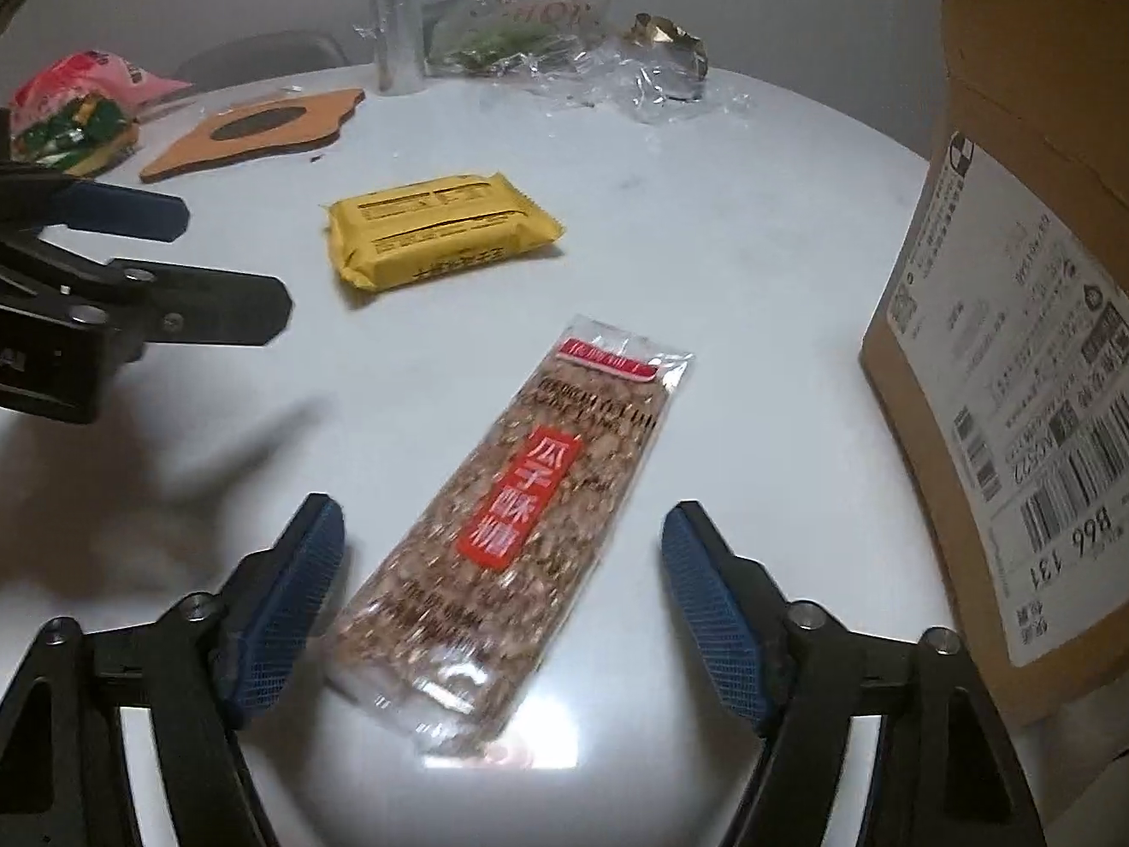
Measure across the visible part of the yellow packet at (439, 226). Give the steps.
Real span ≈ 9.3 cm
Opposite edges: (329, 252), (534, 204)
Apparent span = √((534 − 329)² + (252 − 204)²) = 211 px
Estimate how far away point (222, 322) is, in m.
0.115
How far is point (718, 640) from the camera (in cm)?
8.2
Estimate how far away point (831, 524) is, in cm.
12.4
